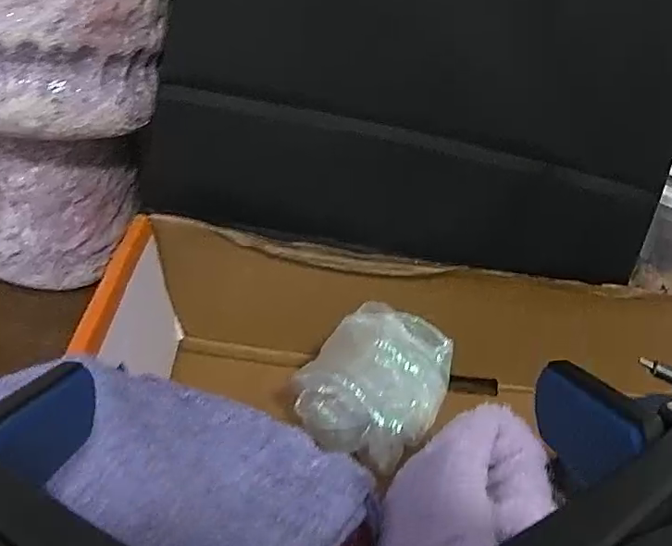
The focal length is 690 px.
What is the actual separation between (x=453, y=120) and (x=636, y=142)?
92 mm

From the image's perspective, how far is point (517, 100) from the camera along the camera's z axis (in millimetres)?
305

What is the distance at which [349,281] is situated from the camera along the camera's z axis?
329 mm

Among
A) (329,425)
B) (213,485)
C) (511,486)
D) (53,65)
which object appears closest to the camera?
(213,485)

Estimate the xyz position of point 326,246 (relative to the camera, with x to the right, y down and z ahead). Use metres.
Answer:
(-0.005, -0.012, 0.322)

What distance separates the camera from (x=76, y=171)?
337mm

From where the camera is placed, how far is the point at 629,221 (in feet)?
1.068

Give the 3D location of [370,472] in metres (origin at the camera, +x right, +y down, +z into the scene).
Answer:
(0.014, 0.078, 0.263)

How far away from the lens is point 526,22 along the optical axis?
28.8 centimetres

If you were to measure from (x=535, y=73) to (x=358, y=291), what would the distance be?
13.2 centimetres

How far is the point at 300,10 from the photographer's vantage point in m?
0.293

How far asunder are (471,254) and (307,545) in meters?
0.189

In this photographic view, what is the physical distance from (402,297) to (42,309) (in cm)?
18.8

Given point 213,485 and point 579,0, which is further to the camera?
point 579,0

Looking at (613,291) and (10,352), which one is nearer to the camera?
(10,352)

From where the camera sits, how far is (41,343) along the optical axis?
1.050 feet

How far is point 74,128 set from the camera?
1.000 feet

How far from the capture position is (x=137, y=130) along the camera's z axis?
355mm

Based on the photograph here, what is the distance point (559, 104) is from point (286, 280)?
15.4 cm

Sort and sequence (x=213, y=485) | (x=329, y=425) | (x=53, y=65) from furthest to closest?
(x=53, y=65), (x=329, y=425), (x=213, y=485)

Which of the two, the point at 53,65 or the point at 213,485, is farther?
the point at 53,65

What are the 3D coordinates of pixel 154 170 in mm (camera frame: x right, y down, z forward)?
(-89, -49, 325)
